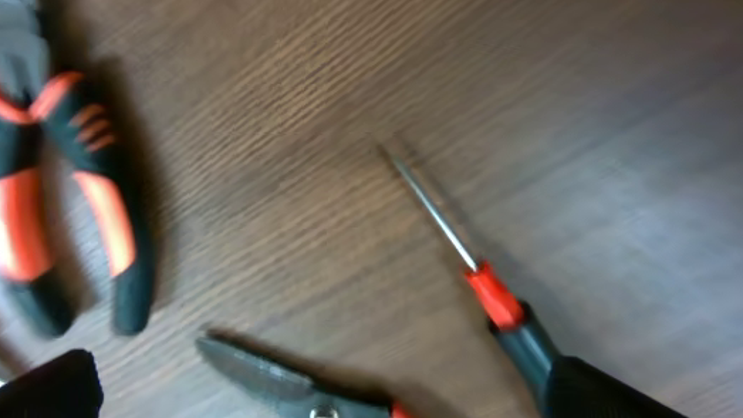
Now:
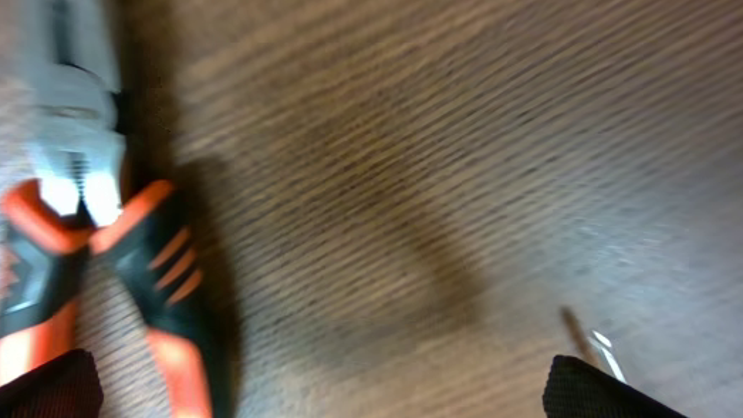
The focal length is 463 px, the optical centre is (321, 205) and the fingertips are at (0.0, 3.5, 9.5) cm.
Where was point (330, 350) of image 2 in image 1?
[218, 193]
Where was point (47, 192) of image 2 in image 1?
[1, 84]
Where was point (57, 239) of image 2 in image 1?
[11, 113]
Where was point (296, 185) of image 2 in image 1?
[173, 69]
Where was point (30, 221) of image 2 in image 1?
out of view
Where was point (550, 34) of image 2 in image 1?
out of view
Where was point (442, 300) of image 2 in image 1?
[290, 146]
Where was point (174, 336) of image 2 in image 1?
[94, 174]
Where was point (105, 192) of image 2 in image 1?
[39, 80]
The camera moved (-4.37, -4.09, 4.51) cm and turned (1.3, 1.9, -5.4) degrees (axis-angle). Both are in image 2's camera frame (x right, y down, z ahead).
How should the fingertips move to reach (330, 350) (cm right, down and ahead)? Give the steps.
In image 1: (218, 193)
Lens distortion: small
Corrected for the turn = (218, 193) rotated by (-1.3, -1.9, 5.4) degrees = (203, 193)
Parallax in y = 193 - 350 = -157 px
Pixels from centre = 193 - 205 = -12 px
Depth = (focal length · move down - pixels from centre · move ahead) / parallax = (463 · (-4.09) - (-12) · 4.51) / (-157) = (-1893.67 - (-54.12)) / (-157) = -1839.55 / (-157) = 11.7 cm
Right of the camera = (x - centre x) · depth / focal length = (330 - 321) · 11.7 / 463 = 0.2 cm
Down from the camera = (y - centre y) · depth / focal length = (350 - 205) · 11.7 / 463 = 3.7 cm
Offset = (right, down, depth) - fingertips = (0.2, 3.7, 11.7) - (0.0, 3.5, 9.5) = (0.2, 0.2, 2.2) cm
If I closed now, would that point be between the fingertips? no
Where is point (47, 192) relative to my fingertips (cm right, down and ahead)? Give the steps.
In image 1: (1, 84)
Lens distortion: small
Corrected for the turn = (1, 84) rotated by (-1.3, -1.9, 5.4) degrees = (-7, 62)
Parallax in y = 62 - 192 = -130 px
Pixels from centre = 62 - 205 = -143 px
Depth = (focal length · move down - pixels from centre · move ahead) / parallax = (463 · (-4.09) - (-143) · 4.51) / (-130) = (-1893.67 - (-644.93)) / (-130) = -1248.74 / (-130) = 9.6 cm
Right of the camera = (x - centre x) · depth / focal length = (47 - 321) · 9.6 / 463 = -5.7 cm
Down from the camera = (y - centre y) · depth / focal length = (192 - 205) · 9.6 / 463 = -0.3 cm
Offset = (right, down, depth) - fingertips = (-5.7, -0.3, 9.6) - (0.0, 3.5, 9.5) = (-5.7, -3.8, 0.1) cm
If I closed now, would that point be between the fingertips? no
